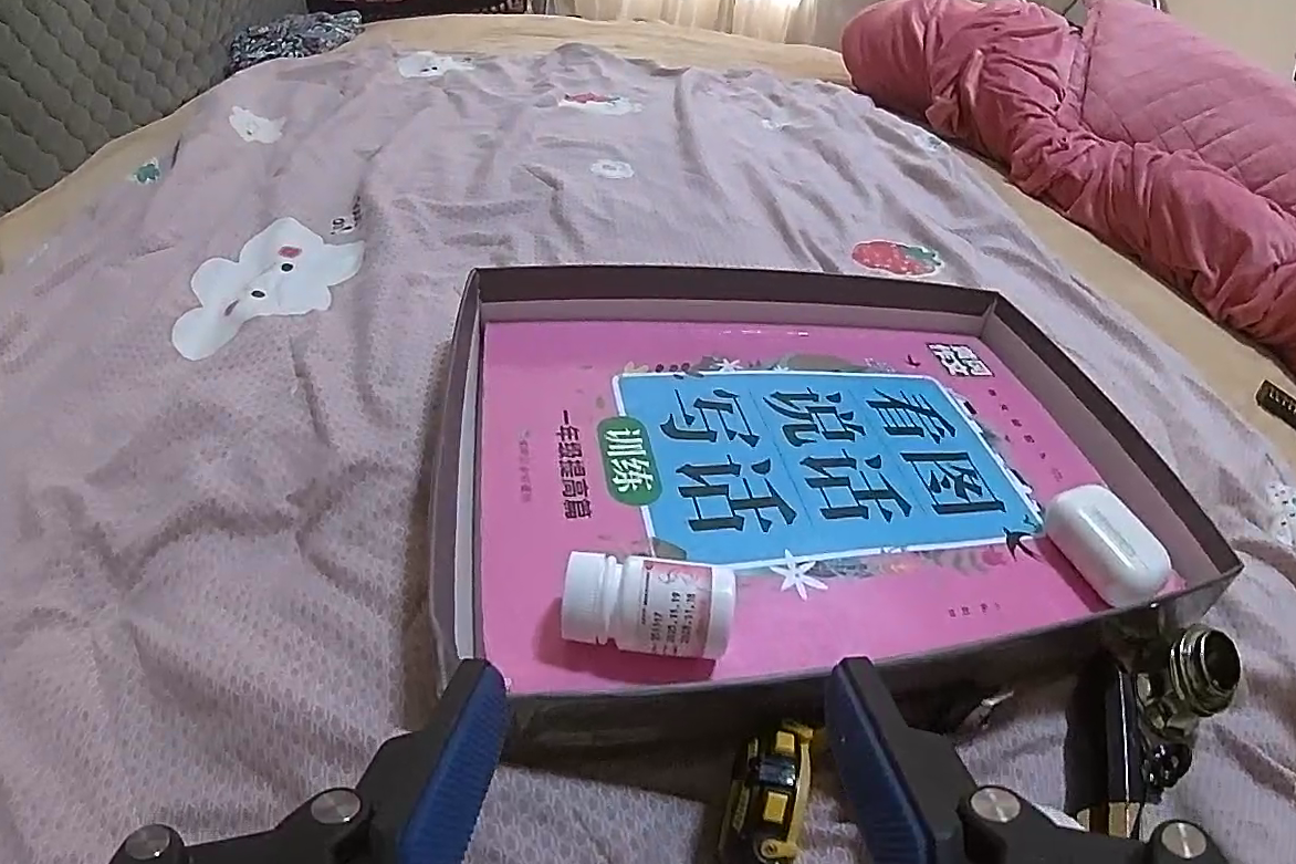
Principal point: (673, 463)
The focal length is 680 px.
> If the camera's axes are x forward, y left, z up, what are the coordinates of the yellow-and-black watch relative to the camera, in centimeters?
(14.8, -2.4, -7.0)
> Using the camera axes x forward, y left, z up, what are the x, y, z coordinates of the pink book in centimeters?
(27.5, 4.2, 3.5)
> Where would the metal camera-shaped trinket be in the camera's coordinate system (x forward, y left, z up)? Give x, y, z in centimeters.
(18.9, -19.2, -6.6)
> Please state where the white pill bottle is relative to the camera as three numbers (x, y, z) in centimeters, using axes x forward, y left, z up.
(17.8, 0.6, -2.8)
